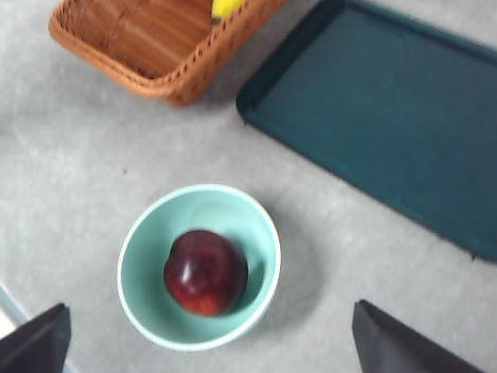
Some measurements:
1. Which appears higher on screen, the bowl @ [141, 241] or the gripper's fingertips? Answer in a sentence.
The bowl @ [141, 241] is higher in the picture.
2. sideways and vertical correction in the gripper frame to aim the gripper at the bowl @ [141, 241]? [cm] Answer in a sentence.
The sideways and vertical offset from the gripper's axis to the bowl @ [141, 241] is 5.6 cm to the left and 9.4 cm down.
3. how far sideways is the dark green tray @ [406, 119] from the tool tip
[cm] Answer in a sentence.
In the left-right direction, the dark green tray @ [406, 119] is displaced from the claw by 16.0 cm to the right.
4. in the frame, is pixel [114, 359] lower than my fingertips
Yes.
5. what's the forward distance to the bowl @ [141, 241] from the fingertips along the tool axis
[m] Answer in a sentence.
For the fingertips to be even with the bowl @ [141, 241], the arm must advance 0.238 m.
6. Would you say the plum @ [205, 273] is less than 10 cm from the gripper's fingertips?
no
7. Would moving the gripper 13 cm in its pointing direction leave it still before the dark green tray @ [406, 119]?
yes
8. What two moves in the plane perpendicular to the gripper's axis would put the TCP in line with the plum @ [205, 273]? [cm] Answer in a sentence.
Aligning the claw with the plum @ [205, 273] in the end effector's frame takes 0.5 cm to the left and 9.6 cm down.
